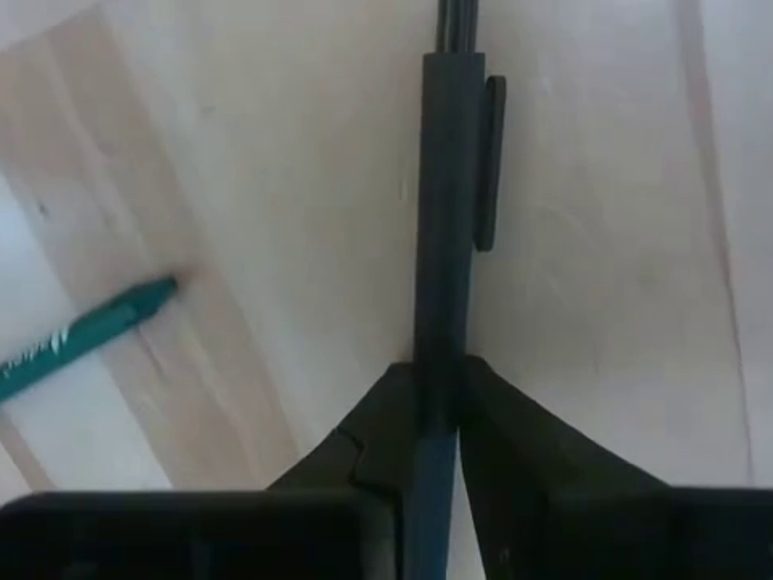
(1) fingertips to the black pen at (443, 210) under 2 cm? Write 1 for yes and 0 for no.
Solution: 0
